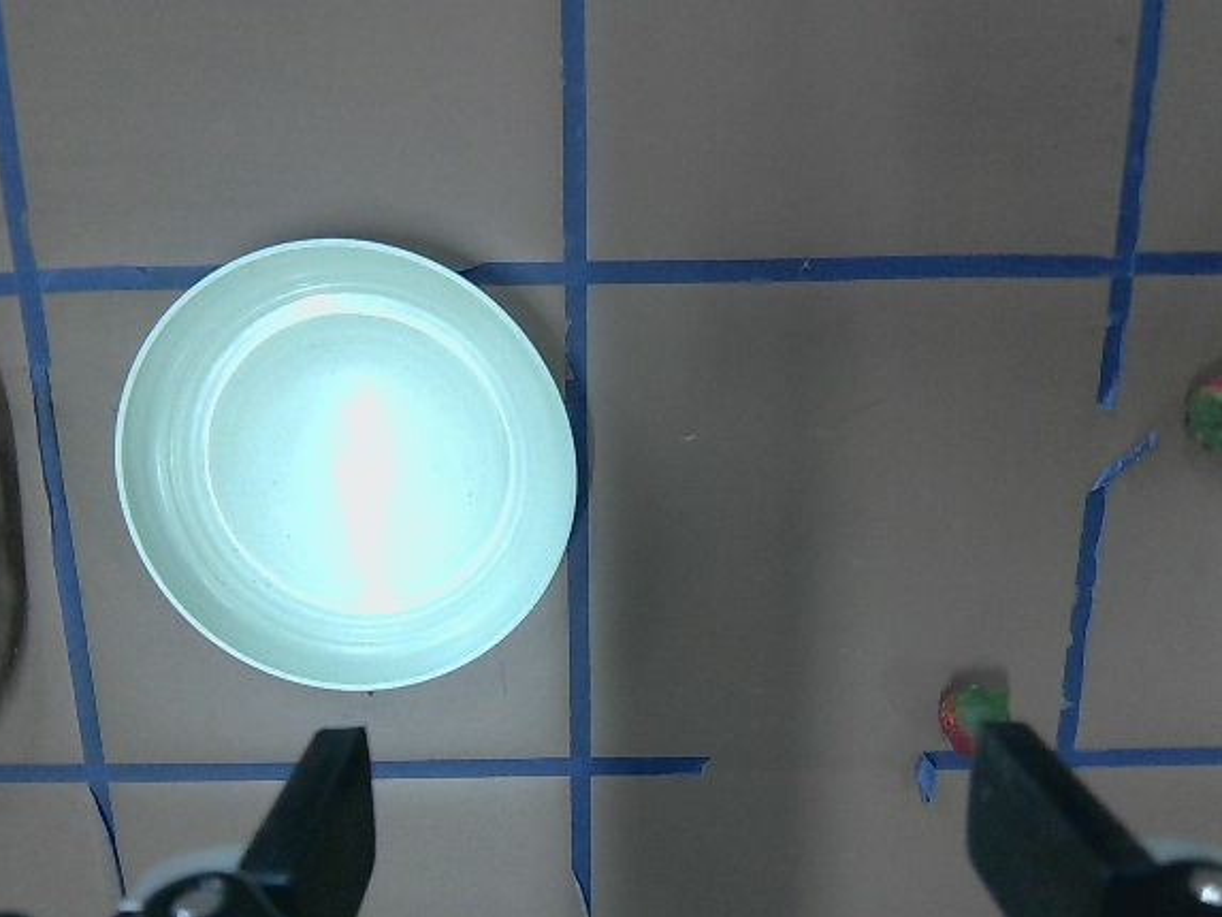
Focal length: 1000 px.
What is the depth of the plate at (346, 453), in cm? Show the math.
Physical span ≈ 19.9 cm
Opposite edges: (180, 299), (510, 629)
Span in the image = √((510 - 180)² + (629 - 299)²) = 467 px
Distance from the camera = focal length × physical span / span in the image = 1000 × 19.9 / 467 = 42.6 cm
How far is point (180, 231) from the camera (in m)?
0.43
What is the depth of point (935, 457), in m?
0.45
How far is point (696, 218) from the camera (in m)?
0.43
